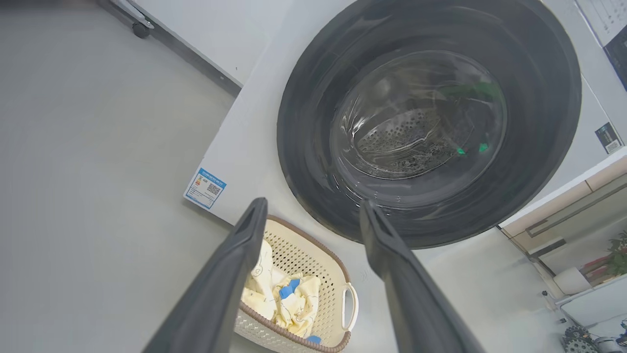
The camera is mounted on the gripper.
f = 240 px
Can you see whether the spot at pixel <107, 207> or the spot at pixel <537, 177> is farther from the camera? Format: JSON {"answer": "spot at pixel <107, 207>"}
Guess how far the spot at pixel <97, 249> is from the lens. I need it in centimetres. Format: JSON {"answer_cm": 42.1}
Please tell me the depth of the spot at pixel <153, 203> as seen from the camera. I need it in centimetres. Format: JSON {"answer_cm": 54.1}
